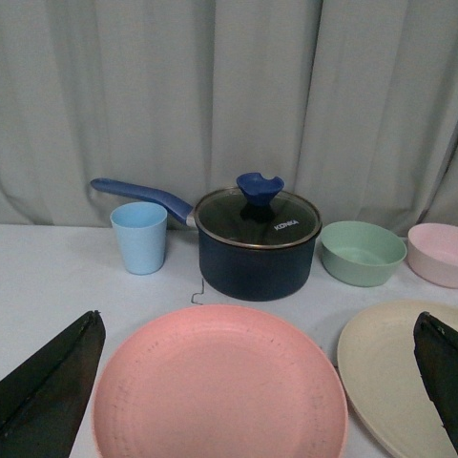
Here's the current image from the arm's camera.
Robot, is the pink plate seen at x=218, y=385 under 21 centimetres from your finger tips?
no

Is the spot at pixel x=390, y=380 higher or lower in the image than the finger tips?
lower

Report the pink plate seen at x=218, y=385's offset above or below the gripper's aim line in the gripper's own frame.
down by 25.3 centimetres

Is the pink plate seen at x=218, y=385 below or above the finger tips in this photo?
below

